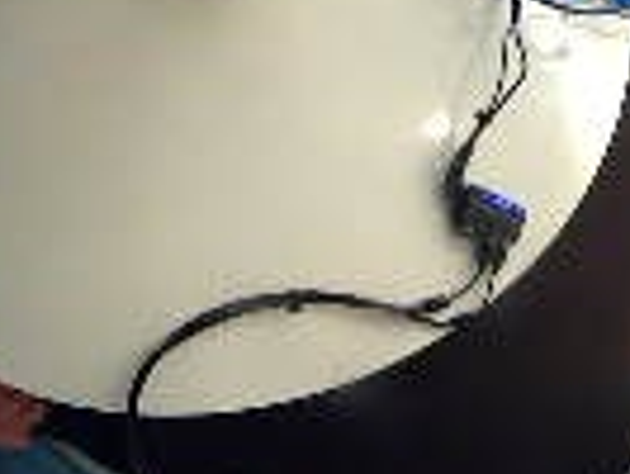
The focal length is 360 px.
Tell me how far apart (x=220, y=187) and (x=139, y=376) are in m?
0.132

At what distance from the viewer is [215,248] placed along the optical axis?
23.7cm

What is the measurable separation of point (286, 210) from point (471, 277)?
20.0 cm

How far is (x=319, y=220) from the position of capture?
25.9 centimetres

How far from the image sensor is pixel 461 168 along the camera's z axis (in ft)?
0.916

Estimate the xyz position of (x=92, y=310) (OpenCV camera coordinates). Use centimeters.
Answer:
(-14.3, 5.0, 21.6)

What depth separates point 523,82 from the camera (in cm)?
30.5

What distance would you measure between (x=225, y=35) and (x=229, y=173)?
0.087 metres

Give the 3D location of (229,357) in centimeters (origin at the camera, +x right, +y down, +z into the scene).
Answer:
(-6.2, 8.6, 25.7)

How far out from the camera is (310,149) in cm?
24.4

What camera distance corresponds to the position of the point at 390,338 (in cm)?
30.6

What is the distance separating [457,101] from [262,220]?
192 millimetres

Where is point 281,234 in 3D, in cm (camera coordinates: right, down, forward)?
(-2.3, -0.1, 25.1)

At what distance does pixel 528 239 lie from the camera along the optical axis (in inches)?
14.13

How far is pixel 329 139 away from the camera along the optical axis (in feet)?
0.811

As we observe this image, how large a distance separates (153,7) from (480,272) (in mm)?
344

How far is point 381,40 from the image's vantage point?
242mm

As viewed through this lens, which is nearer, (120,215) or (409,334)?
(120,215)

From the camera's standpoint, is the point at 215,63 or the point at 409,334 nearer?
the point at 215,63

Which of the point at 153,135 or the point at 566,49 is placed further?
the point at 566,49

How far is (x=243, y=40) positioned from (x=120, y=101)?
0.085m
